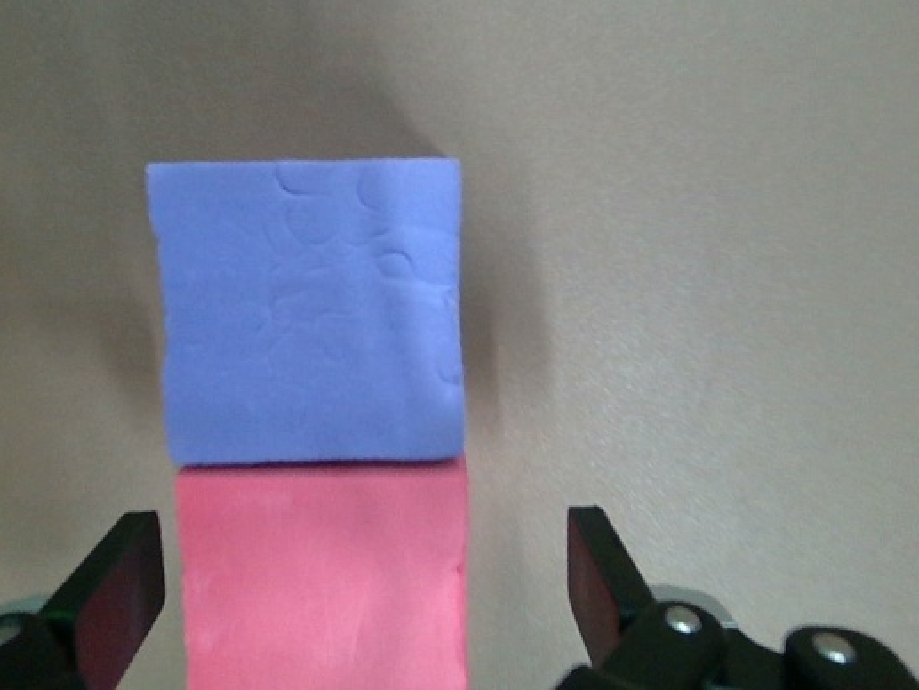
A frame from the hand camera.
Q1. Picture-wise, does getting the red block at (320,591) to the purple block at (310,313) require moving it down or up?
A1. up

Q2. Should the purple block at (310,313) be slid right or left to be centred horizontally, assuming the camera doesn't move?
A2. right

